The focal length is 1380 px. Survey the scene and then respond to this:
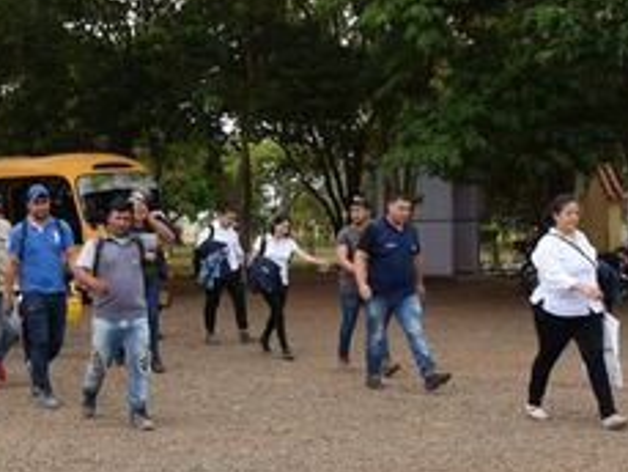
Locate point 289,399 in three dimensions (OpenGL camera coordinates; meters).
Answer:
(-0.20, -1.27, -10.77)

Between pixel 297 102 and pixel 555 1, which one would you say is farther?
pixel 297 102

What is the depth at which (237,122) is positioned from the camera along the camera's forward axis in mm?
28623

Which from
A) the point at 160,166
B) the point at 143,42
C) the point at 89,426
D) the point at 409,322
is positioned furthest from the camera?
the point at 160,166

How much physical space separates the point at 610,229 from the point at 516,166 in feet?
73.7

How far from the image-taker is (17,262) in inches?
396

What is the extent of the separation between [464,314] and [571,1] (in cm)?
536

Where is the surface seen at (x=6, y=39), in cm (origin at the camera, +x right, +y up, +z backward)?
(-639, 409, -2828)

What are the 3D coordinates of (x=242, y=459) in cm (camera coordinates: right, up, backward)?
(-42, -131, -810)

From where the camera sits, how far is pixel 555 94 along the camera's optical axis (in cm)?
2179

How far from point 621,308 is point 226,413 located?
43.1 feet

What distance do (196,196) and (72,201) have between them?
26.6 metres

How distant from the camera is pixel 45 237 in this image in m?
10.2

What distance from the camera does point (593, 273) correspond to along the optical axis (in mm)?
9386

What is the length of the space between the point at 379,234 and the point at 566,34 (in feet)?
26.9

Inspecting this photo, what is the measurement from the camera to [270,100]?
2761 centimetres

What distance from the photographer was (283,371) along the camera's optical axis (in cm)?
1270

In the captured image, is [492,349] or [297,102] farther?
[297,102]

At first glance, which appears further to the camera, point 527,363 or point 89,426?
point 527,363

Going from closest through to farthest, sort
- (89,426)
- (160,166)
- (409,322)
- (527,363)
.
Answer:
(89,426)
(409,322)
(527,363)
(160,166)

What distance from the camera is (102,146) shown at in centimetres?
2940

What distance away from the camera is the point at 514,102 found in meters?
21.6

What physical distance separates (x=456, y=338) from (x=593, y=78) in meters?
5.61
